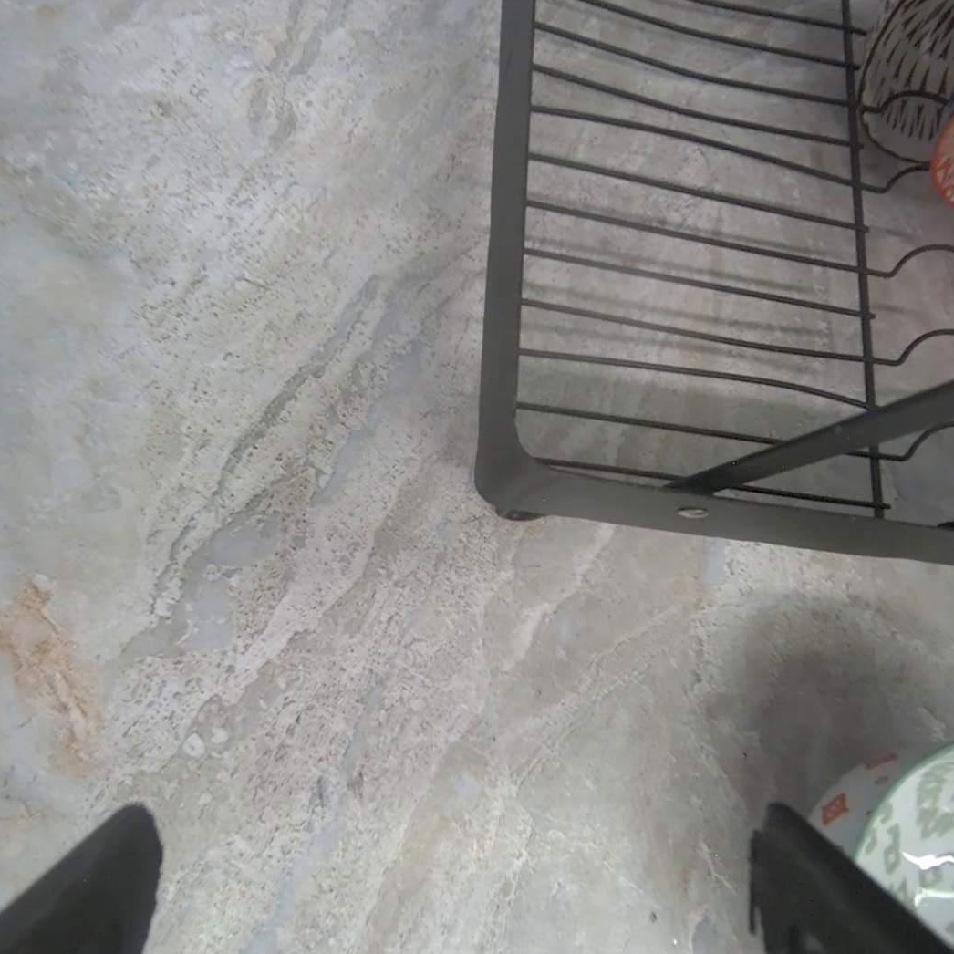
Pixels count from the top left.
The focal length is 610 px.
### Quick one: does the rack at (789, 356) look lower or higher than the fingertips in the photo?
higher

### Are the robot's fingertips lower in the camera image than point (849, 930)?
no

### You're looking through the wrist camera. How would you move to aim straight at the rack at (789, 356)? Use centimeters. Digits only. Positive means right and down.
+13.8, -1.7

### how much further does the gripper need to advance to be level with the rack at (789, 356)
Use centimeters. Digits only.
18.6

